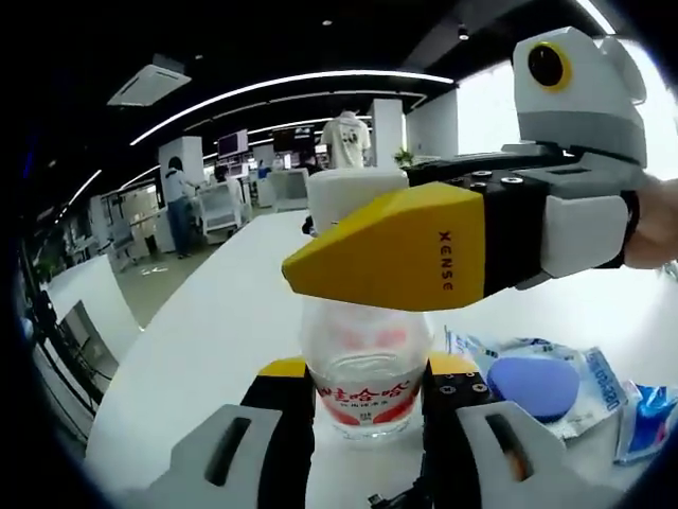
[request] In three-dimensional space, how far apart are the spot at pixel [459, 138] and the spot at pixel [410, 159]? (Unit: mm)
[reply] 1528 mm.
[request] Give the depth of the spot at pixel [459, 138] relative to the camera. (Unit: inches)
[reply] 141.6 in.
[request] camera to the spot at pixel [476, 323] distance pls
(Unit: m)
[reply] 0.240 m.
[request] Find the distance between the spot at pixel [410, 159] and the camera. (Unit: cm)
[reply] 309.6 cm.
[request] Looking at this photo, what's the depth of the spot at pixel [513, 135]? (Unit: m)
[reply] 2.283 m.
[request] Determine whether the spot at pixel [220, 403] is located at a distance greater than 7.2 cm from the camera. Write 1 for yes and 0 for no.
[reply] 1
